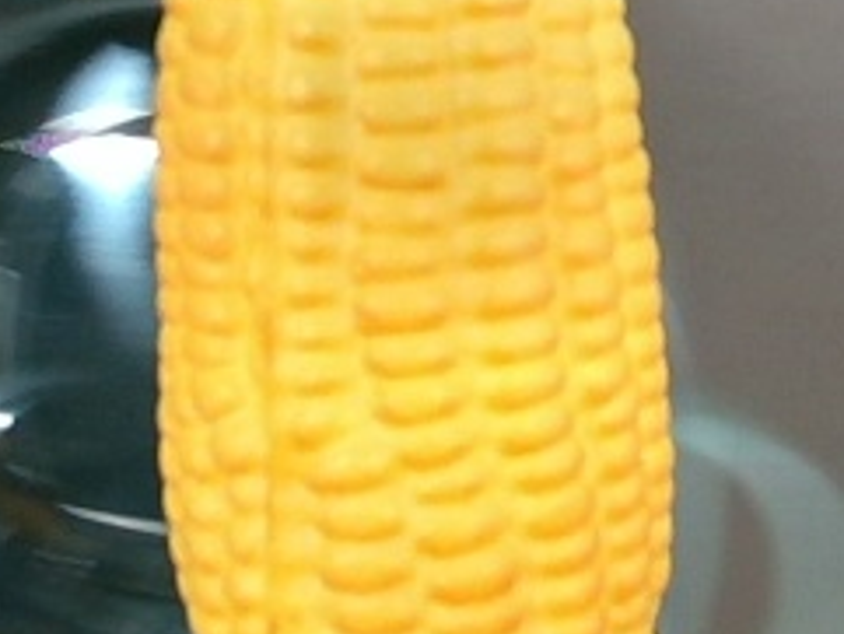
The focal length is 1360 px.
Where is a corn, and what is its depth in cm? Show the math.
Location: (407, 271)
Edges: (157, 216), (647, 207)
Size in the image = √((647 - 157)² + (216 - 207)²) = 490 px
Physical size ≈ 4.1 cm
Depth = focal length × physical size / size in the image = 1360 × 4.1 / 490 = 11.4 cm
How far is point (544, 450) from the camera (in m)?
0.112
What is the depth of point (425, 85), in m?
0.106
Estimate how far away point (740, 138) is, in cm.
36.9
